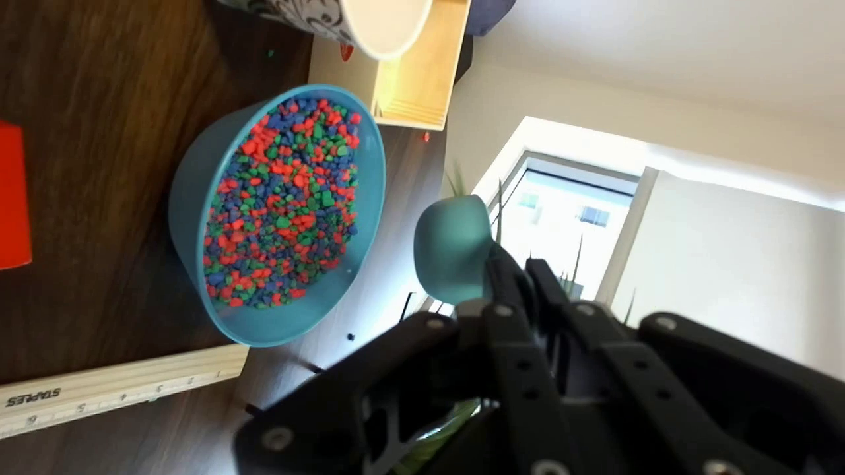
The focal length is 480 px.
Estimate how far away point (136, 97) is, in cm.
26.0
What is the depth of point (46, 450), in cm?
27.5
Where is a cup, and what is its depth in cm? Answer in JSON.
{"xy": [377, 25], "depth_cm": 25.0}
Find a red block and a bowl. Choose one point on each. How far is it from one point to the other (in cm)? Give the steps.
Red block: pixel (16, 246), depth ≈ 20.4 cm
Bowl: pixel (259, 327), depth ≈ 32.6 cm
Offset across the image ≈ 8.3 cm
Depth offset = 32.6 - 20.4 = 12.2 cm
Total distance = √(offset across the image² + depth offset²) = √(8.3² + 12.2²) = 14.8 cm
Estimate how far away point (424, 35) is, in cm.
44.1
